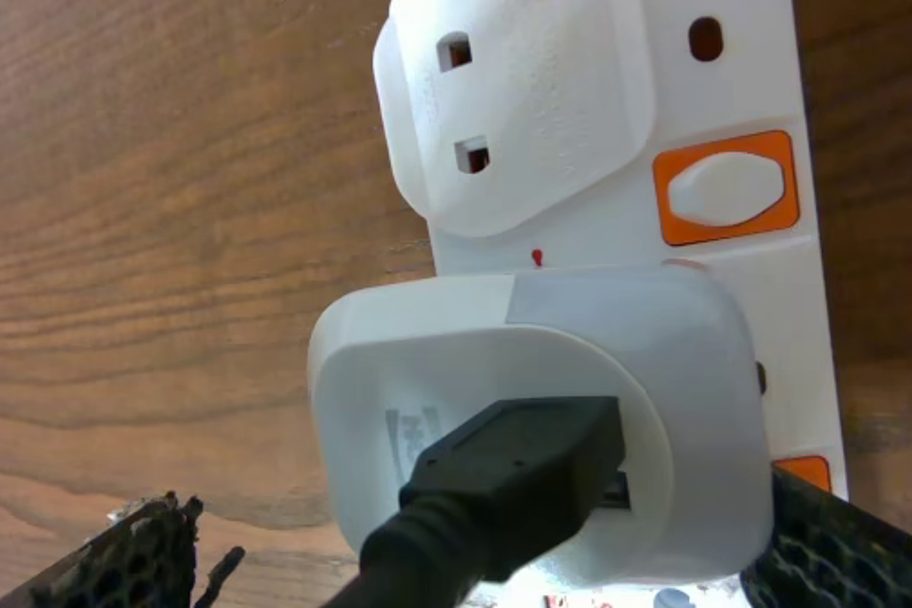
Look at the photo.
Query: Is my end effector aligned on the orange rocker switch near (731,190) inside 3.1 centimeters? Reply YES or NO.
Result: NO
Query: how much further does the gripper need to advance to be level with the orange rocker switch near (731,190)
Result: 2.1 centimeters
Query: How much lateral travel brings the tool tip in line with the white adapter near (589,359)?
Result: 1.9 centimeters right
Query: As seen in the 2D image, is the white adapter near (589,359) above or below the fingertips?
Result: above
